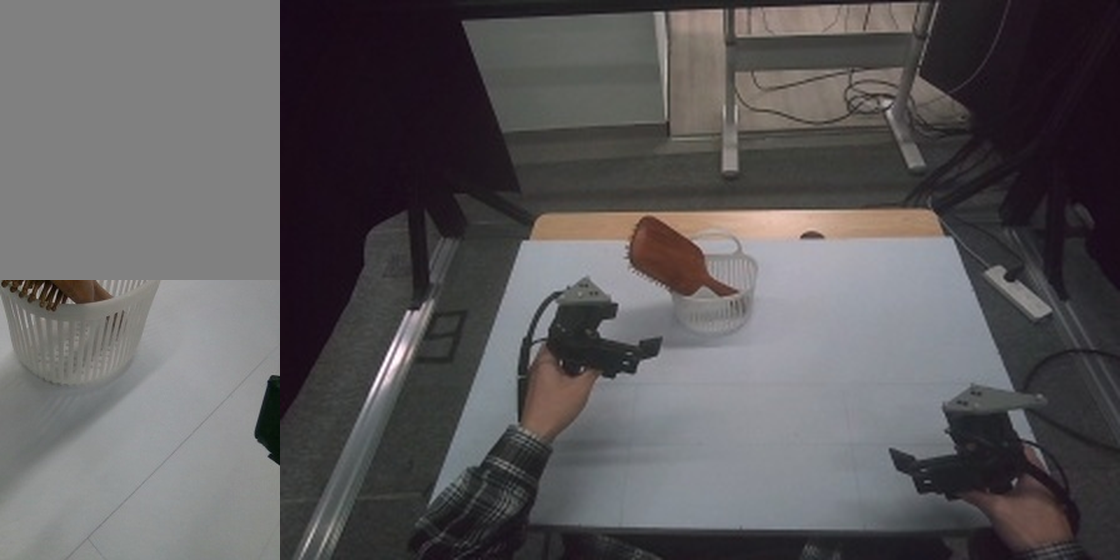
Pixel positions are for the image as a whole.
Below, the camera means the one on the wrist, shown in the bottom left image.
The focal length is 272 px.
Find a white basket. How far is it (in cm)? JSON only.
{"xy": [81, 338], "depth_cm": 18.8}
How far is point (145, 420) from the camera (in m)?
0.239
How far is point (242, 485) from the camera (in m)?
0.219
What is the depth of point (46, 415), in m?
0.227
